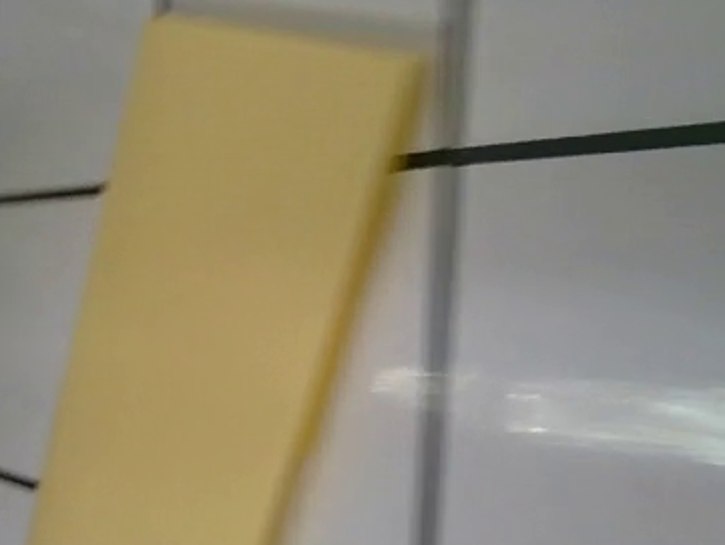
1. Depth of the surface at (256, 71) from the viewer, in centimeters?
The estimated depth of the surface at (256, 71) from the camera is 21.4 cm.
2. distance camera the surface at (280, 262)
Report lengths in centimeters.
Relative to the camera, the surface at (280, 262) sits at a depth of 20.4 cm.
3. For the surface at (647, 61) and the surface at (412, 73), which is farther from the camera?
Out of the surface at (647, 61) and the surface at (412, 73), the one further from the camera is the surface at (412, 73).
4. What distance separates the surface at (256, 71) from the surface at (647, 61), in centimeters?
The estimated distance from the surface at (647, 61) to the surface at (256, 71) is 10.0 cm.
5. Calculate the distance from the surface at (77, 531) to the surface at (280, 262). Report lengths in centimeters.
Between the surface at (77, 531) and the surface at (280, 262), the distance is 11.6 cm.
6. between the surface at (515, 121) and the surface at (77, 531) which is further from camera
Measured from the camera, the farther of the surface at (515, 121) and the surface at (77, 531) is the surface at (77, 531).
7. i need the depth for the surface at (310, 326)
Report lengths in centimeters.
From the look of it, the surface at (310, 326) is 19.6 cm from the camera.
